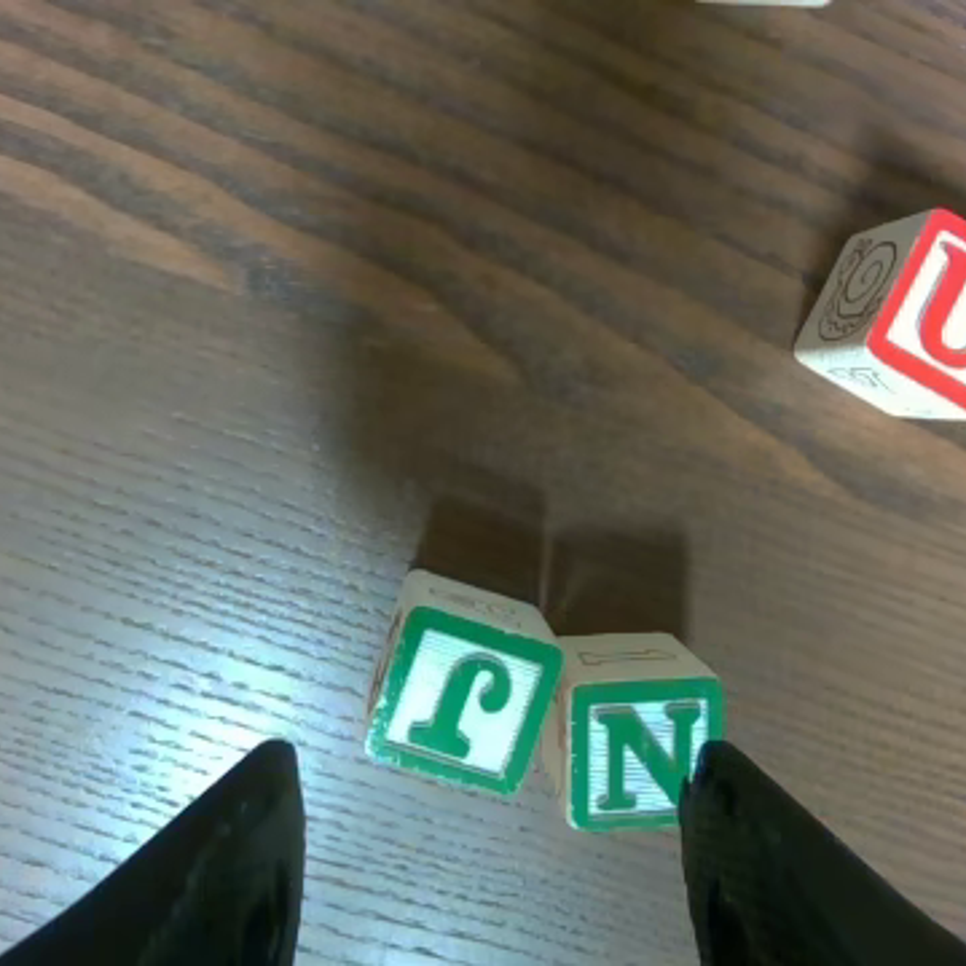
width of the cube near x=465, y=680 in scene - 3cm.
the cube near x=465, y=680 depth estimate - 16cm.
